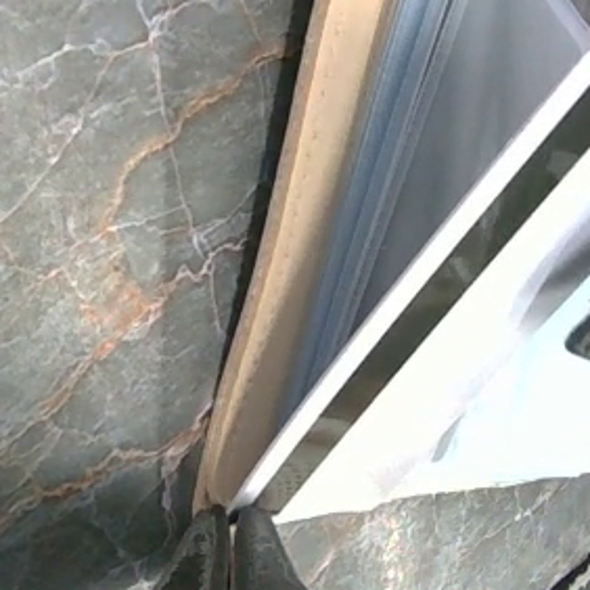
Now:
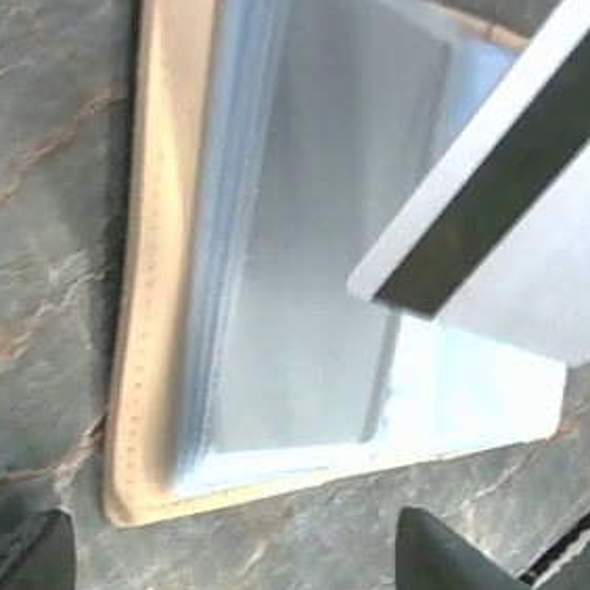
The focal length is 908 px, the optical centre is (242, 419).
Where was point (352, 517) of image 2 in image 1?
[411, 531]
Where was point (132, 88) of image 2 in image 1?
[301, 45]
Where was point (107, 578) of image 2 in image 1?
hidden
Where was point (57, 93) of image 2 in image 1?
[231, 39]
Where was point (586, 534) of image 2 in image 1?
out of view
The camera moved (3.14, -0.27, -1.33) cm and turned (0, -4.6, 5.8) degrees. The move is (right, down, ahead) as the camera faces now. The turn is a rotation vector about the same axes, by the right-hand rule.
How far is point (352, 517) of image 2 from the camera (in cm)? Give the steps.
In image 1: (411, 531)
Lens distortion: small
With the camera's turn undone = (411, 531) rotated by (0, 4.6, -5.8) degrees = (498, 511)
Disparity in x = 498 - 352 = 146 px
Pixels from centre = 498 - 242 = 256 px
Depth = (focal length * move right - pixels from centre * move ahead) / disparity = (908 * 3.14 - 256 * (-1.33)) / 146 = (2851.12 - (-340.48)) / 146 = 3191.6 / 146 = 21.9 cm
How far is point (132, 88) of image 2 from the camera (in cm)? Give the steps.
In image 1: (301, 45)
Lens distortion: small
With the camera's turn undone = (301, 45) rotated by (0, 4.6, -5.8) degrees = (336, 35)
Disparity in x = 336 - 132 = 204 px
Pixels from centre = 336 - 242 = 94 px
Depth = (focal length * move right - pixels from centre * move ahead) / disparity = (908 * 3.14 - 94 * (-1.33)) / 204 = (2851.12 - (-125.02)) / 204 = 2976.14 / 204 = 14.6 cm
